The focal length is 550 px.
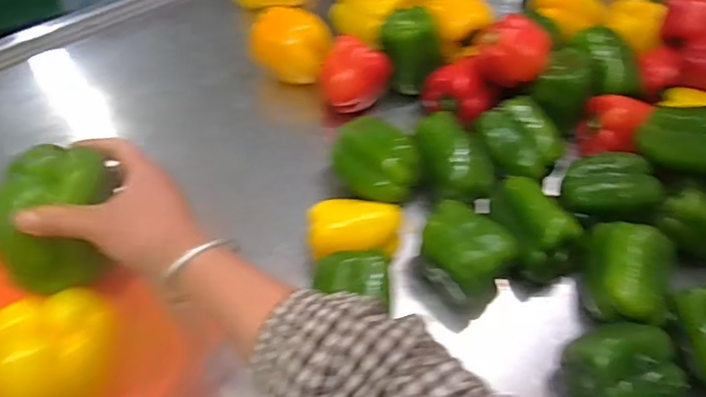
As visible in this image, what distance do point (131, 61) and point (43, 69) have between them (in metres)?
0.11

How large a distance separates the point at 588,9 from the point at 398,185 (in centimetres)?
40.2

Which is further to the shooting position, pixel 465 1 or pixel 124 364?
pixel 465 1

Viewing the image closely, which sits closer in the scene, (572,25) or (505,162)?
(505,162)

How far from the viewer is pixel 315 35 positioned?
0.72m

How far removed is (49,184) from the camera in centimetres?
39.2

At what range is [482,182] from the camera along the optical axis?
61.9cm

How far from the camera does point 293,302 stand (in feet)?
1.16

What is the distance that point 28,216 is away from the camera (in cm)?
37.4

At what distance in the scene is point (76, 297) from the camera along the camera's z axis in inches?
15.86

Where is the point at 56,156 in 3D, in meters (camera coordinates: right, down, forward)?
(-0.213, -0.032, 0.409)

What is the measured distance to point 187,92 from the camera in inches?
32.09

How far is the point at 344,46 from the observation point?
68.8 cm

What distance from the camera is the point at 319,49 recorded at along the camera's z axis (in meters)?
0.72

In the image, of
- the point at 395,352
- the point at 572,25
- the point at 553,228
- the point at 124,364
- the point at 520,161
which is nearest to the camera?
the point at 395,352

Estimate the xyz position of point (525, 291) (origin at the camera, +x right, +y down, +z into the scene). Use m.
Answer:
(0.193, 0.102, 0.610)

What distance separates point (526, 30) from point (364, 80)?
207 millimetres

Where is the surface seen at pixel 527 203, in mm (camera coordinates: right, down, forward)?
(191, 4, 587)

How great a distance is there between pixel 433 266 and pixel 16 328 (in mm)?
352

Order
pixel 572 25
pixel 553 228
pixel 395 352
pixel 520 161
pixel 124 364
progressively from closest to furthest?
pixel 395 352 → pixel 124 364 → pixel 553 228 → pixel 520 161 → pixel 572 25

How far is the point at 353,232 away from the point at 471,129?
0.21 metres

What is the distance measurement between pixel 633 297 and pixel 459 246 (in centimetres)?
17.5

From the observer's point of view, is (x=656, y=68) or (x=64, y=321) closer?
(x=64, y=321)
